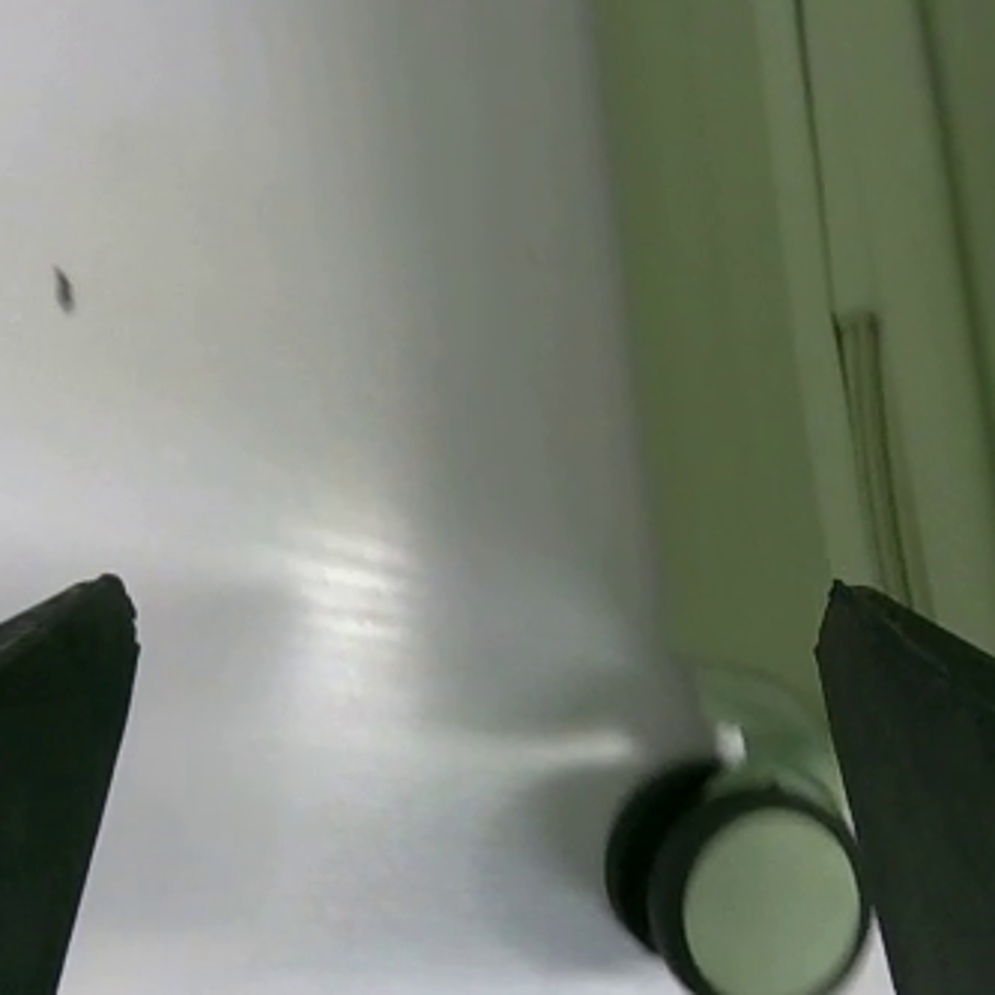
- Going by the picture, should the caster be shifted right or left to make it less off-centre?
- Left.
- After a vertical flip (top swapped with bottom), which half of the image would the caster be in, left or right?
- Right.
